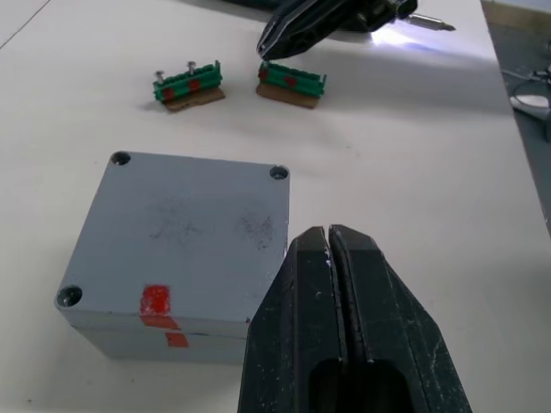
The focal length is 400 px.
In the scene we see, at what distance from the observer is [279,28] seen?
0.274 metres

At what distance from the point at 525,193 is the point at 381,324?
0.251m

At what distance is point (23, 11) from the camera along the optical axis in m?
0.330

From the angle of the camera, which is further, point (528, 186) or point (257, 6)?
point (257, 6)

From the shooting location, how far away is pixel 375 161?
0.262 m

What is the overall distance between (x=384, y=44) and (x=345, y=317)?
1.112 ft

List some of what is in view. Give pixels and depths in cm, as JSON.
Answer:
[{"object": "lid", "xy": [194, 233], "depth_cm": 14.7}]

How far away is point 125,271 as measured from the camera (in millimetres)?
135

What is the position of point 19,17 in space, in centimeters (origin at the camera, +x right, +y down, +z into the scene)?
(-20.8, -15.4, 32.4)

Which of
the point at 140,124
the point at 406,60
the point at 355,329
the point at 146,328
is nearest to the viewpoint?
the point at 355,329

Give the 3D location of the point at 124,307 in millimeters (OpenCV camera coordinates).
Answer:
(-48, 32, 128)

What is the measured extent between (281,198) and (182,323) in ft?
0.197

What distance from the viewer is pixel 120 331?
0.140 metres

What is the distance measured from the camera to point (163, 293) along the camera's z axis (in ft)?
0.431

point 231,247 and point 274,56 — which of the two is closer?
point 231,247

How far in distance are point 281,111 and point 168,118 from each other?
0.078 metres

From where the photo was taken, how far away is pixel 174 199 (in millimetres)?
155

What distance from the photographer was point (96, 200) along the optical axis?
151 mm
